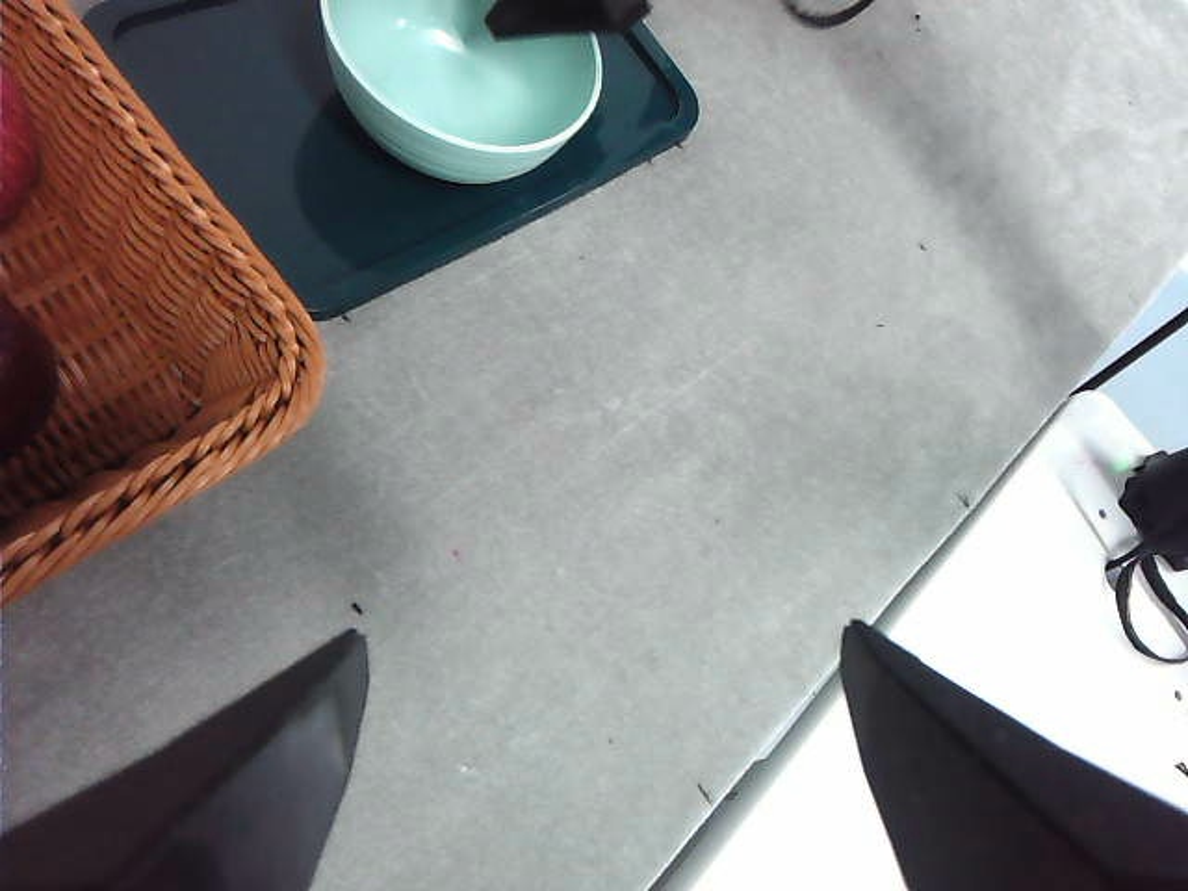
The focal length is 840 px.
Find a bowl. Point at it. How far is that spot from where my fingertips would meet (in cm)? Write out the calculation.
Where the fingertips would meet: at (614, 648), depth: about 12.3 cm
Bowl: at (472, 106), depth: about 41.0 cm
Ahead = object depth - fingertip depth = 41.0 - 12.3 = 28.7 cm
Right of the fingertips: about -6.7 cm
Down from the fingertips: about -19.5 cm
Straight-line distance = sqrt(ahead^2 + right^2 + down^2) = sqrt(28.7^2 + (-6.7)^2 + (-19.5)^2) = 35.3 cm
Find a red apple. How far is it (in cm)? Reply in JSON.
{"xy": [19, 140], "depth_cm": 27.1}
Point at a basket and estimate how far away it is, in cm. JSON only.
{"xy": [192, 366], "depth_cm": 31.0}
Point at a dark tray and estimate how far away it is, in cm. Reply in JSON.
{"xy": [232, 73], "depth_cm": 37.4}
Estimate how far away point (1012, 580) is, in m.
0.45
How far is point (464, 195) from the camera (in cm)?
39.9
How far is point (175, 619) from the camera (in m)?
0.30
